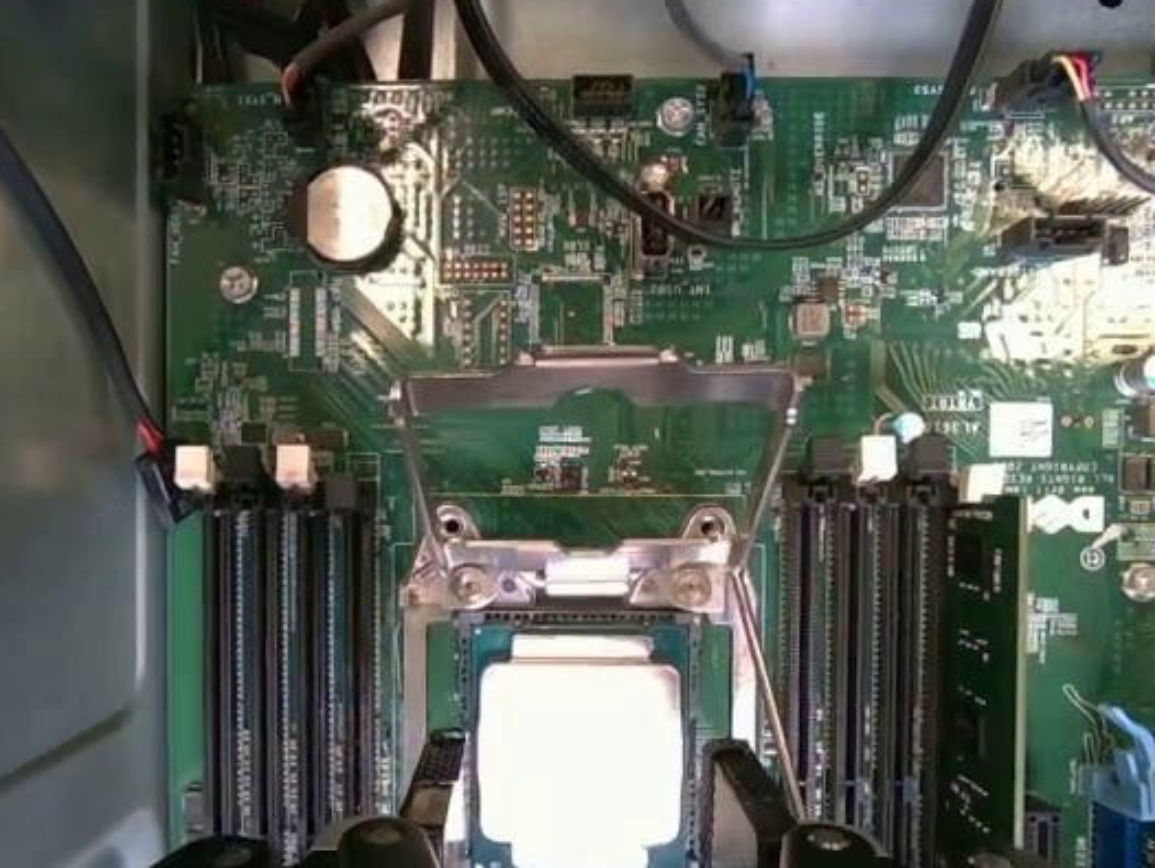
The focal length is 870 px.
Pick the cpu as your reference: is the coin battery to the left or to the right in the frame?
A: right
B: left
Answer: B
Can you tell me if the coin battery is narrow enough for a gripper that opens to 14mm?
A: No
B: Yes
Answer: A
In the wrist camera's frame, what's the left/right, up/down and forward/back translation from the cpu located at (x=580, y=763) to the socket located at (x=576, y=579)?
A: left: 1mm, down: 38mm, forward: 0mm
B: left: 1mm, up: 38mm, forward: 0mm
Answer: B
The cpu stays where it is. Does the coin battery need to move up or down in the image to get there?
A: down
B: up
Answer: A
